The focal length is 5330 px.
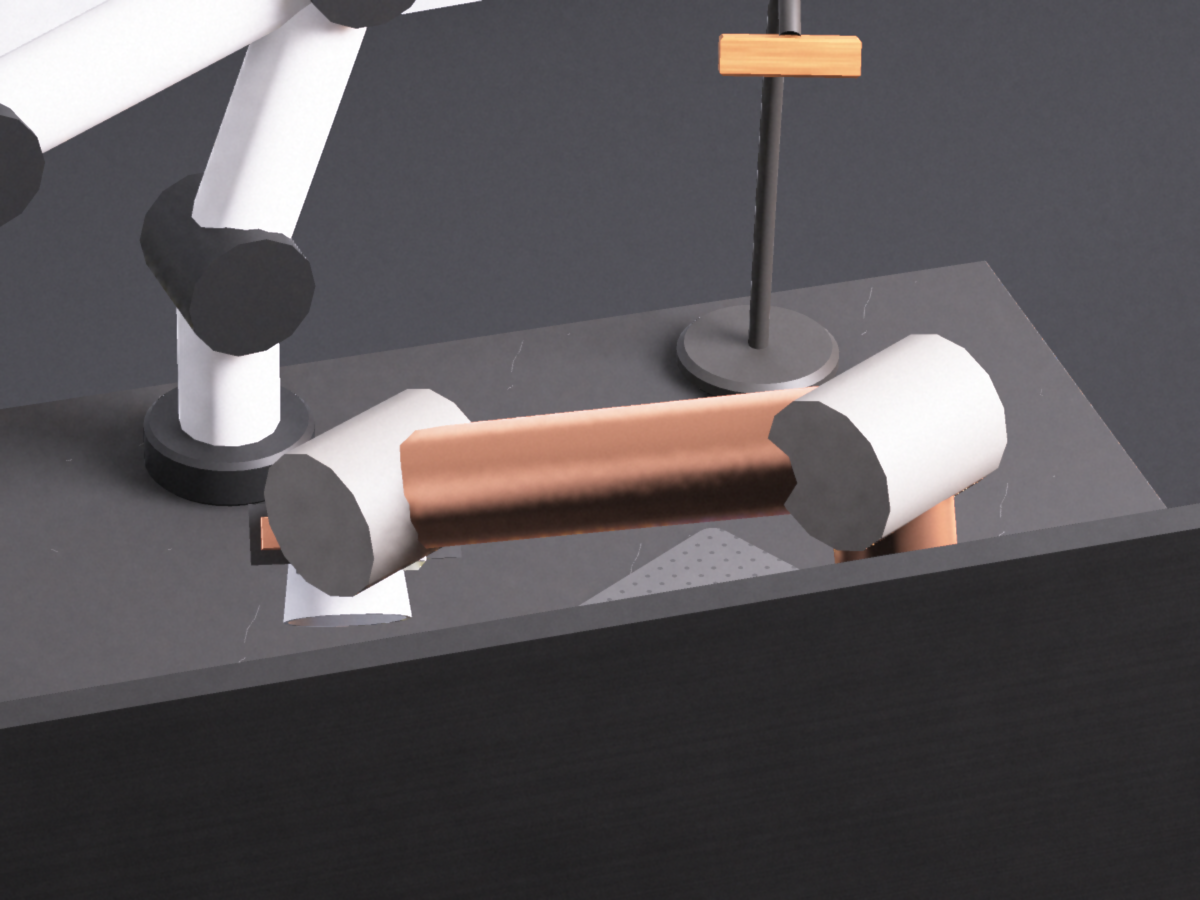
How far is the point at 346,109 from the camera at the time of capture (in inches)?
227.86

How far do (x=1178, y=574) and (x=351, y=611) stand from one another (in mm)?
679

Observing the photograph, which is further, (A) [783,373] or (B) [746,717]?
(A) [783,373]

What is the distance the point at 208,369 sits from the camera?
3539 mm

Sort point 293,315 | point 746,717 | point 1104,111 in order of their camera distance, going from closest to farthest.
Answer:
point 746,717 < point 293,315 < point 1104,111

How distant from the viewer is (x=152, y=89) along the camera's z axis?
3.422 m

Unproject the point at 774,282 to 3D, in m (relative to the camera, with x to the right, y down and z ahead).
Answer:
(0.181, -0.173, 5.511)

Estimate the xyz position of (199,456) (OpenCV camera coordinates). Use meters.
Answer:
(-0.268, 0.004, 3.559)

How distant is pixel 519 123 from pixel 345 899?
129.14 inches

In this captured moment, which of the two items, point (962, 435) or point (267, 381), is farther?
point (267, 381)

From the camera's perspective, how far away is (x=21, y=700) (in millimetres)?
2442

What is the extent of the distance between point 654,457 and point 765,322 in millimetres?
917

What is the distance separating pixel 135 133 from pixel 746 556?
2.312 m

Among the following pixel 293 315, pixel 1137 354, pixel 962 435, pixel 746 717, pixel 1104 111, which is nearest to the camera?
pixel 746 717

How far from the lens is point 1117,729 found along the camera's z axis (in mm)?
2640

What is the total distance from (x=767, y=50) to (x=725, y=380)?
1.159 feet

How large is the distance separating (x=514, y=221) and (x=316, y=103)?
84.63 inches

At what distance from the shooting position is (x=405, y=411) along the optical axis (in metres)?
2.897

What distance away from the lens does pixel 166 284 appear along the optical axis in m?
3.520

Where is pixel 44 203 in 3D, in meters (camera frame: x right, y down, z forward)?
(-0.584, -0.259, 5.605)

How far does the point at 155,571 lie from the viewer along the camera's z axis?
350.6 centimetres

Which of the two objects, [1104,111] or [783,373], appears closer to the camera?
[783,373]

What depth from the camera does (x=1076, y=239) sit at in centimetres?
560.0
